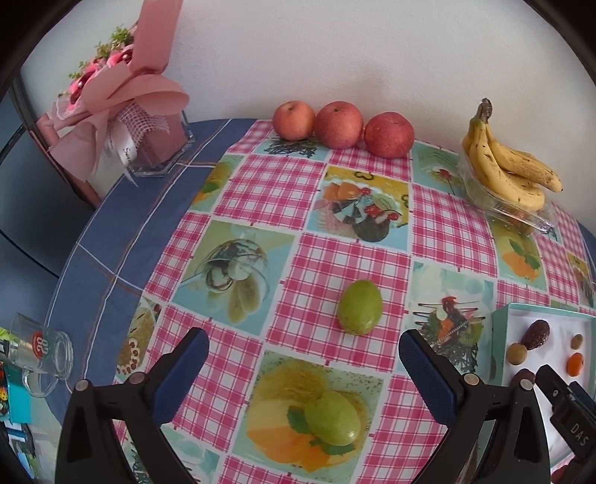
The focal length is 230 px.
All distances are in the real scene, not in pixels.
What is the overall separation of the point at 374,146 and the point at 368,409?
326mm

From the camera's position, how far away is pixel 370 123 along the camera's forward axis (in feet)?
0.909

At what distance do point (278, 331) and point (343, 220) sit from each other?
0.458ft

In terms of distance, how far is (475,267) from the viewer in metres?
0.210

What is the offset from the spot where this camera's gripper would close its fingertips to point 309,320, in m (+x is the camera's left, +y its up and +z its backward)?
(-0.008, -0.020, -0.079)

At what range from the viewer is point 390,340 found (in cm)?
19.4

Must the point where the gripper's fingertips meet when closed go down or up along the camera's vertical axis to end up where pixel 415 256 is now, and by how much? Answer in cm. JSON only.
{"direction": "up", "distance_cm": 4.1}

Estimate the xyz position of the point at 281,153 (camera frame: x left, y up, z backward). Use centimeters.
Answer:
(3.1, 16.6, -31.9)

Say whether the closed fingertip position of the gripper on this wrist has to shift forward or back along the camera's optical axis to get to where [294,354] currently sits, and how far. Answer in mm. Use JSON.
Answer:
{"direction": "forward", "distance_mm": 65}

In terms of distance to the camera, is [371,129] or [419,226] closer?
[419,226]

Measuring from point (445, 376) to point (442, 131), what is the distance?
15.98 inches

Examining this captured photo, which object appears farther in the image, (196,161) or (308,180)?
(196,161)

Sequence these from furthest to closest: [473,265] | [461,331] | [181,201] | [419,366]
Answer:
1. [181,201]
2. [473,265]
3. [461,331]
4. [419,366]

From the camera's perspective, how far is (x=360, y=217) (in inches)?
9.92

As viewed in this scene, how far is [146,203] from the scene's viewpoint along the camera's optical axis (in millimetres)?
309

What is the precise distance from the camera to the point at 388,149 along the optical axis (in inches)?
11.02

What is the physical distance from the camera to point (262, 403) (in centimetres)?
17.6

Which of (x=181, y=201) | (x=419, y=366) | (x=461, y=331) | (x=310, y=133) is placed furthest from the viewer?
(x=310, y=133)

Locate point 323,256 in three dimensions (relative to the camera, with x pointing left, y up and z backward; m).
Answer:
(-0.022, 0.006, -0.237)

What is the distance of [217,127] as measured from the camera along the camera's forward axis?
0.393 meters

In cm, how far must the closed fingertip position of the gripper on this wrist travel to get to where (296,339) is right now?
8.0

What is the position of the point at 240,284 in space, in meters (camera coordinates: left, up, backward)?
(0.064, -0.023, -0.231)

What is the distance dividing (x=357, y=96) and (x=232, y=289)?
0.359 metres

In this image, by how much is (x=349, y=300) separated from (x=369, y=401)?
95 mm

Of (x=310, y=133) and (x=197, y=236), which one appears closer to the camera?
(x=197, y=236)

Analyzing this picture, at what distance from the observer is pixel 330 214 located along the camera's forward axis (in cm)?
25.7

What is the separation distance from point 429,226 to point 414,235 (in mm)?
27
